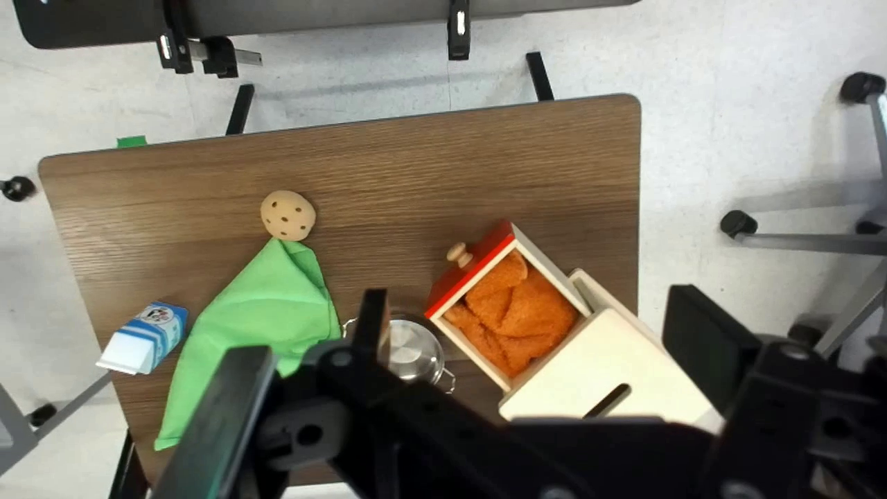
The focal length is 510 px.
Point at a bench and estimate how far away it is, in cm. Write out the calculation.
Pixel: (444, 165)
Edge pixels: (63, 241), (637, 203)
Span in pixels = √((637 − 63)² + (241 − 203)²) = 575 px
True span ≈ 61.1 cm
Distance from the camera = focal length × true span ÷ span in pixels = 510 × 61.1 ÷ 575 = 54.2 cm
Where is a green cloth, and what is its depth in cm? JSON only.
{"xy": [256, 326], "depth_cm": 57.0}
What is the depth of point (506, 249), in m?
0.451
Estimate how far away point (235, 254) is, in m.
0.551
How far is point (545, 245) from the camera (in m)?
0.542
